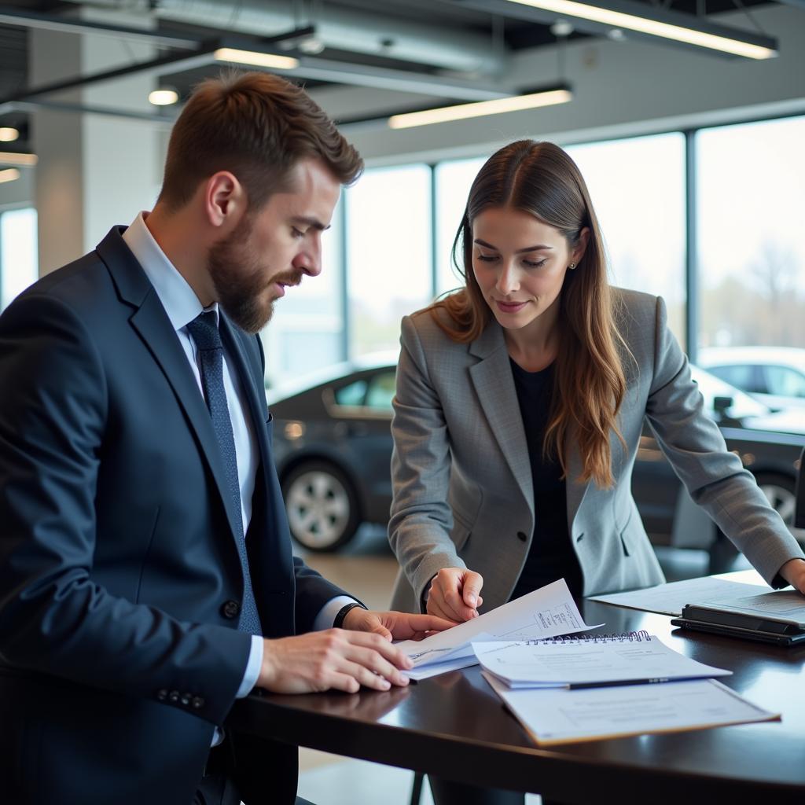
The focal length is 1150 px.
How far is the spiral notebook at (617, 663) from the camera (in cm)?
156.4
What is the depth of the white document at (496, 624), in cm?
176.8
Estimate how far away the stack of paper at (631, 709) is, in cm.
139.4
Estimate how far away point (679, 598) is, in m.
2.139
